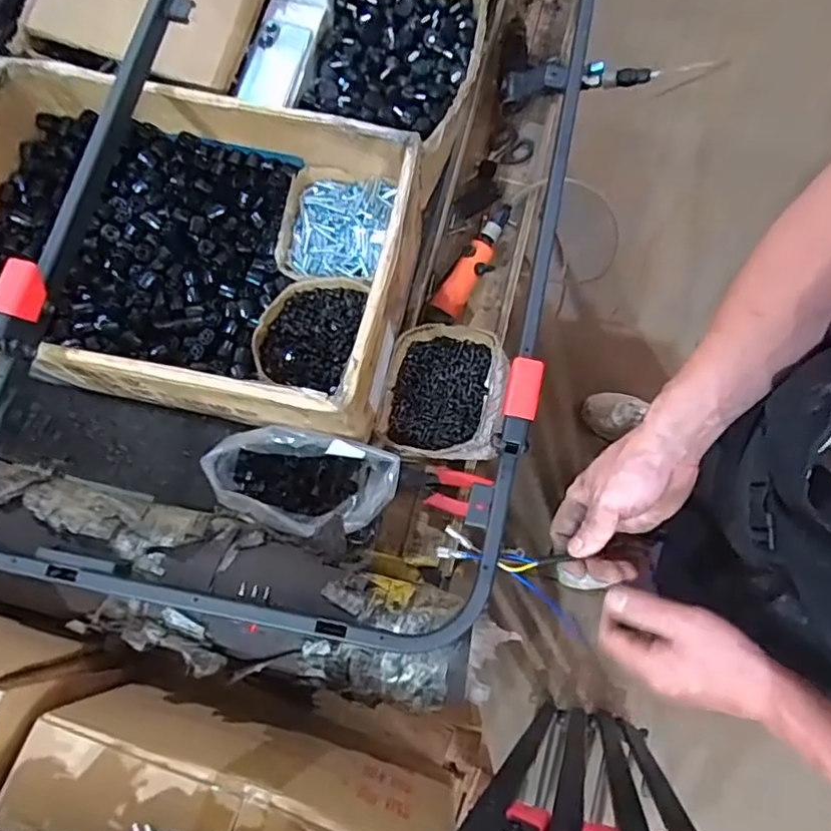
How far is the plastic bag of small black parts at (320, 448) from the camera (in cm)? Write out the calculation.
Endpoints: (201, 457), (388, 504)
True size ≈ 22.6 cm
Size in the image = √((388 − 201)² + (504 − 457)²) = 193 px
Focal length ≈ 620 px
Depth = focal length × true size ÷ size in the image = 620 × 22.6 ÷ 193 = 72.6 cm
